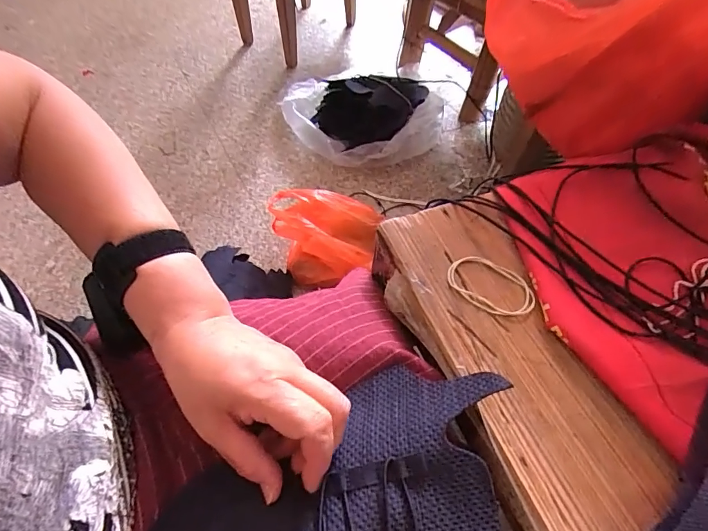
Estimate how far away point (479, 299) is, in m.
0.346
